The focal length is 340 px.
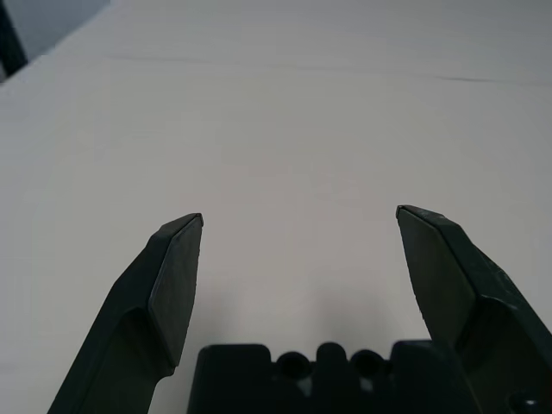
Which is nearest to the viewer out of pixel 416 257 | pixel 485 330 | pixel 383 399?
pixel 383 399

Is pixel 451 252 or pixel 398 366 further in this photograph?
pixel 451 252

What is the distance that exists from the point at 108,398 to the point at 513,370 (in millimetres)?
82

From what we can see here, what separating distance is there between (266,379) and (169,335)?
0.04 meters

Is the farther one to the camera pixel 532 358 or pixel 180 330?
pixel 180 330

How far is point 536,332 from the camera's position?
0.222 feet

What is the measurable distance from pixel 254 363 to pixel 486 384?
0.177 ft

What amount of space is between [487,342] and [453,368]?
0.02 meters

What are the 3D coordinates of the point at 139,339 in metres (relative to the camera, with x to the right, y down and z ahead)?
(-0.032, 0.030, 0.079)

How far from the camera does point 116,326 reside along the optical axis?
0.236 ft

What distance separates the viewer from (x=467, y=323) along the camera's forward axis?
0.261 ft

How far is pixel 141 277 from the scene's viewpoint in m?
0.08

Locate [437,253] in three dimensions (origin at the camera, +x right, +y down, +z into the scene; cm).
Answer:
(4.5, 1.2, 9.5)

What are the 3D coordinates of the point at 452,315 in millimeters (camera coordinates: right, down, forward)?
(44, 27, 86)

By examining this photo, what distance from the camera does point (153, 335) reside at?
81 millimetres

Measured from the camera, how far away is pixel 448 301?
88 millimetres

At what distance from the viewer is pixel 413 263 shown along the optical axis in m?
0.11

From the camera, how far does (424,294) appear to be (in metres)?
0.10

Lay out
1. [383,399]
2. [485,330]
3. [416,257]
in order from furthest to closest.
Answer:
[416,257] > [485,330] > [383,399]

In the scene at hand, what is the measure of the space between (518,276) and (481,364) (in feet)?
0.54

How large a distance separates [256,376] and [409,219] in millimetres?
75

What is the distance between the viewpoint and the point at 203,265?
0.615 feet
